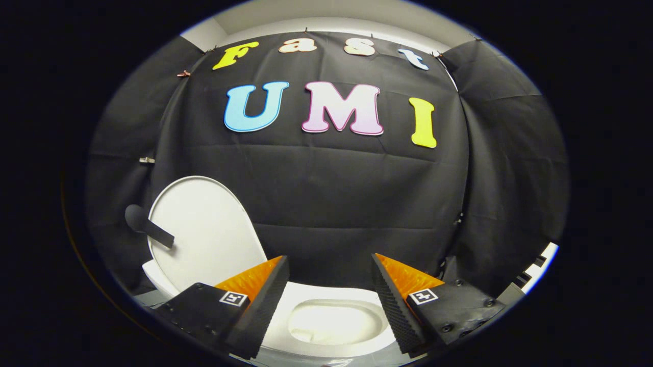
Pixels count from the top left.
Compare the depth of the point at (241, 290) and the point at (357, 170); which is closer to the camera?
point at (241, 290)
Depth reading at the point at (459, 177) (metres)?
0.739
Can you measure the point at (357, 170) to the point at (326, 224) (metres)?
0.295
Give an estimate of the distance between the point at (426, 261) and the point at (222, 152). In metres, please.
1.264
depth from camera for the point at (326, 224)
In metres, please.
0.702
